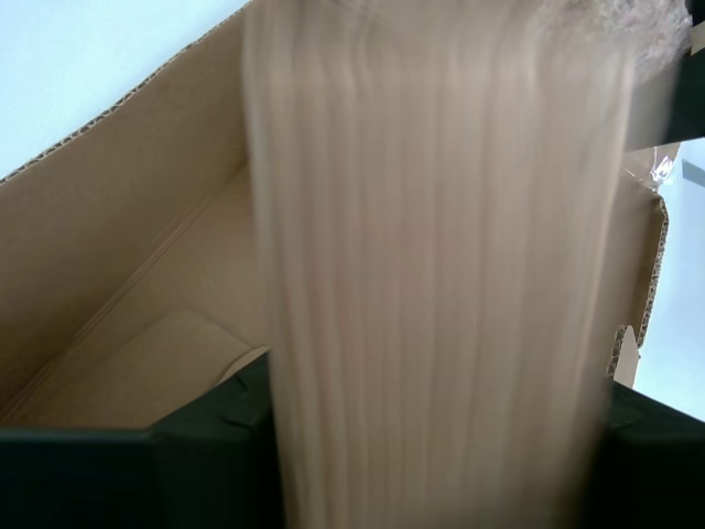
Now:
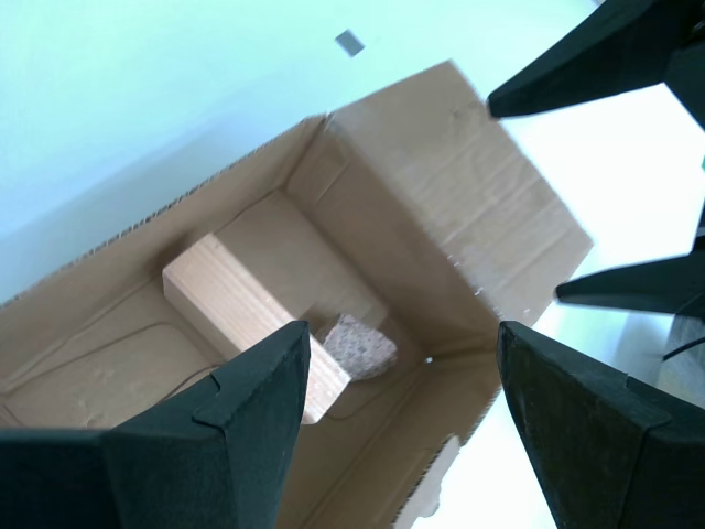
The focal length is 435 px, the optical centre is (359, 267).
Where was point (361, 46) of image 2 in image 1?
out of view
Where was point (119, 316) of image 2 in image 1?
[119, 317]
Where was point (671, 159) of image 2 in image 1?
out of view
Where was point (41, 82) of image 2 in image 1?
out of view
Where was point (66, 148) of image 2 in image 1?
[15, 141]
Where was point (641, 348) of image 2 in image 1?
out of view
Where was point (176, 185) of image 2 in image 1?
hidden
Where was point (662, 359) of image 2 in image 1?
out of view
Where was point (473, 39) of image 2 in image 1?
out of view
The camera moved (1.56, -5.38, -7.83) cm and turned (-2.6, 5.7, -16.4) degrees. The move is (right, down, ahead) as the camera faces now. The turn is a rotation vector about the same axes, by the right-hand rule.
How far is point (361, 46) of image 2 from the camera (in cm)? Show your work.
In image 1: out of view, so can't triangulate
Depth ≈ 44.7 cm
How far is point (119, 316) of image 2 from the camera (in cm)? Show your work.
In image 1: (119, 317)
Lens distortion: small
Without the rotation = (119, 317) rotated by (2.6, -5.7, 16.4) degrees = (58, 219)
Shift in y = 219 - 316 = -97 px
Pixels from centre = 219 - 267 = -48 px
Depth = (focal length * move down - pixels from centre * move ahead) / shift = (435 * (-5.38) - (-48) * (-7.83)) / (-97) = (-2340.3 - 375.84) / (-97) = -2716.14 / (-97) = 28.0 cm
